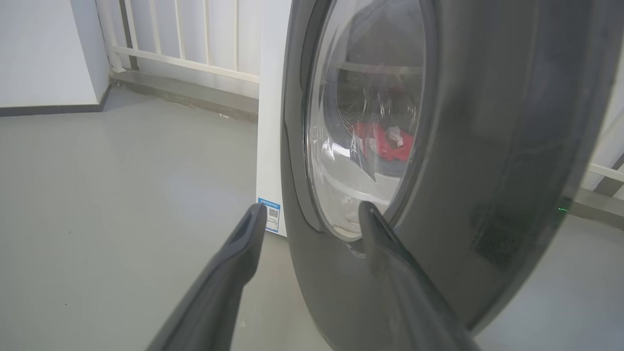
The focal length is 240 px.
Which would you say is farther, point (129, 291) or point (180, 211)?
point (180, 211)

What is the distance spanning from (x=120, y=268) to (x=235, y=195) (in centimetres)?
39.9

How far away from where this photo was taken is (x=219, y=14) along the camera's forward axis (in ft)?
4.180

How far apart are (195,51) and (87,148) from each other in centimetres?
83.1

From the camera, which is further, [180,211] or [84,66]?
[84,66]

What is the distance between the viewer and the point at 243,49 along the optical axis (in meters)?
1.350

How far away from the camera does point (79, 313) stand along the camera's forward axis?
19.12 inches

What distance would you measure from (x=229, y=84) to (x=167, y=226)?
1.138 meters

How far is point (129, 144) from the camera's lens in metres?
1.087

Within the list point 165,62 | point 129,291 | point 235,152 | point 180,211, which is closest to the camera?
point 129,291

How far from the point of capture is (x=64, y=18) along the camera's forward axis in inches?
41.39

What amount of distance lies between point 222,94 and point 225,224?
109.6cm

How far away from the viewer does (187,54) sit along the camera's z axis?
56.73 inches

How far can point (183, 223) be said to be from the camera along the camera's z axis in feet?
2.432

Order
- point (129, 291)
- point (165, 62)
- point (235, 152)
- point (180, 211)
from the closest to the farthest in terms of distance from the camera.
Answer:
point (129, 291)
point (180, 211)
point (235, 152)
point (165, 62)

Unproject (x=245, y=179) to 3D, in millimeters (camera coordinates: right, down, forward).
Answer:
(-275, -36, 978)

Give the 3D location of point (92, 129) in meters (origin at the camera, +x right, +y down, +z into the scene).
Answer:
(-1.110, -0.301, 1.157)

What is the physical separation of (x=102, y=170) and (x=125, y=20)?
1.143m

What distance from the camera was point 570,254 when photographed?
0.912 m

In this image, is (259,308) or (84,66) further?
(84,66)

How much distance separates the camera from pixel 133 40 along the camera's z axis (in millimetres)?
1456

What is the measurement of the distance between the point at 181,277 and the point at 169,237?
15.5 cm

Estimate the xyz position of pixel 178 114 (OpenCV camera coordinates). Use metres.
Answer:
(-0.826, -0.455, 1.444)
